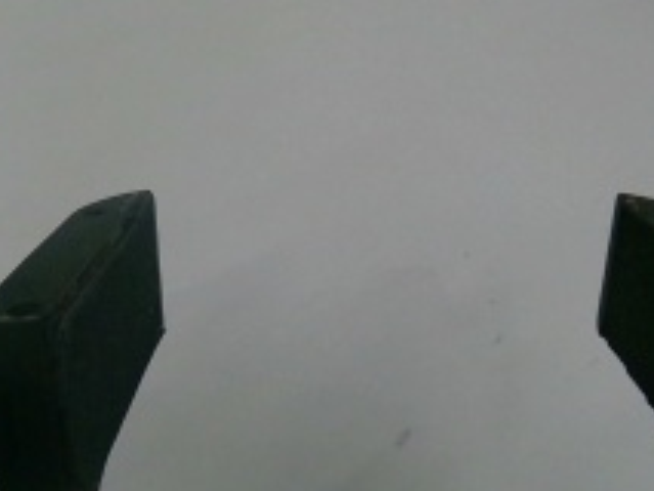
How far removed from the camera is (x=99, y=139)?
19.7 cm

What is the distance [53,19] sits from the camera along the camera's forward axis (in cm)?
22.9

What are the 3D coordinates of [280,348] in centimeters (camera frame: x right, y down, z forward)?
(-1.1, 2.4, 16.2)

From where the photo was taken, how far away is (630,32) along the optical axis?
0.813ft

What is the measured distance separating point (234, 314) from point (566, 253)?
0.301 feet

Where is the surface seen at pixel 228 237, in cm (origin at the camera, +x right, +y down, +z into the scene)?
(-2.7, -0.2, 18.0)

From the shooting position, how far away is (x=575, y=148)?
0.209 m

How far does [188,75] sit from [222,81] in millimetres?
12

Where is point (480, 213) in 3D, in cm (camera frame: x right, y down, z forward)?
(4.4, -0.9, 19.1)

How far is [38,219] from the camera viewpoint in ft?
0.586

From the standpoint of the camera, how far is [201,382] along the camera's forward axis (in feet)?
0.512

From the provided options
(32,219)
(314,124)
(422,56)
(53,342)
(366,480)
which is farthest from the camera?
(422,56)

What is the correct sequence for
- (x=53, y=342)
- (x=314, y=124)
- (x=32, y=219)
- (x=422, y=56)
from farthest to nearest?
(x=422, y=56) → (x=314, y=124) → (x=32, y=219) → (x=53, y=342)

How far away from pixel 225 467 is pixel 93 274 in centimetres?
8.1

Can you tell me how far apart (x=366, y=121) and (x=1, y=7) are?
5.48 inches

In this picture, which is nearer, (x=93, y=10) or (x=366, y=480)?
(x=366, y=480)

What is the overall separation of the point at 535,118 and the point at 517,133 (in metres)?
0.011

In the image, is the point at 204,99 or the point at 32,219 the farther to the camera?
the point at 204,99

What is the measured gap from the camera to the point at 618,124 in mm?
217

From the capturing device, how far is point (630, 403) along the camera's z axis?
160mm

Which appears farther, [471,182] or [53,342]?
[471,182]

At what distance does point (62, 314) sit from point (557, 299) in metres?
0.138

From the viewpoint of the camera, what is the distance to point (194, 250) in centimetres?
17.7
